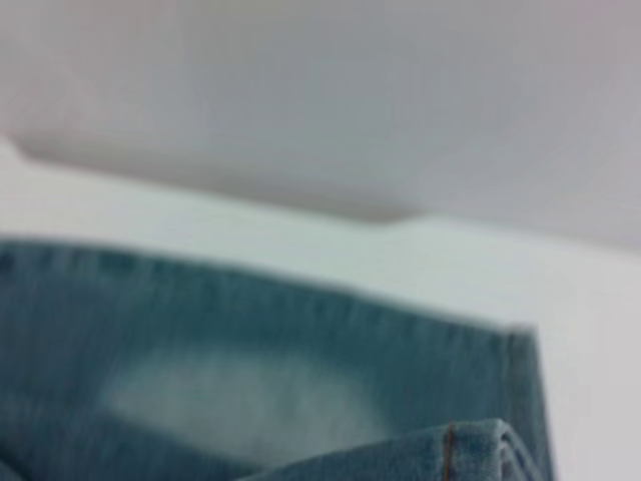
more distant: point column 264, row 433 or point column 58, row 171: point column 58, row 171
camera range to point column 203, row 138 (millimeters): 484
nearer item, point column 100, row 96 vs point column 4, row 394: point column 4, row 394
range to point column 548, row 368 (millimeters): 392
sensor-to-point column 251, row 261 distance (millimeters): 450
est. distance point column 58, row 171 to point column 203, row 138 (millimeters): 140
